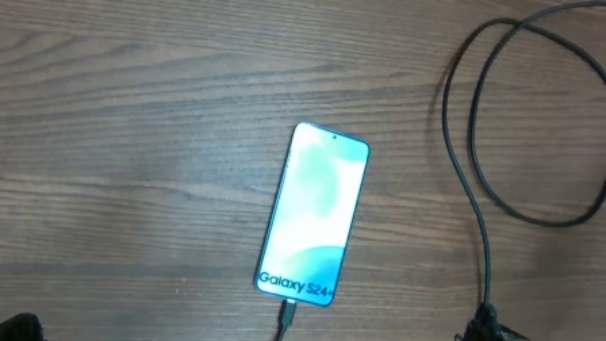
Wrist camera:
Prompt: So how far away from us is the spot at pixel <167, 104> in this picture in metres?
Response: 0.378

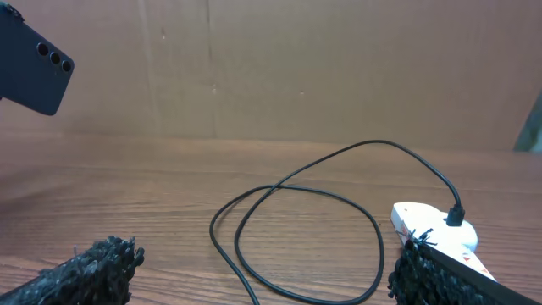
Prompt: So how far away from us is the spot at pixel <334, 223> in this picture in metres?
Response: 0.385

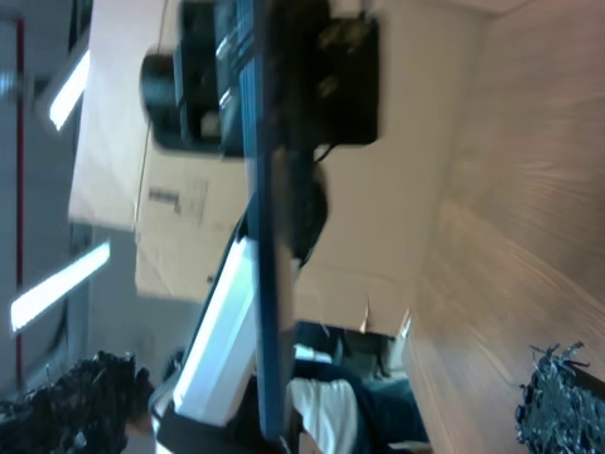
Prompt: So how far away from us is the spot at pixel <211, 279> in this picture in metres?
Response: 0.915

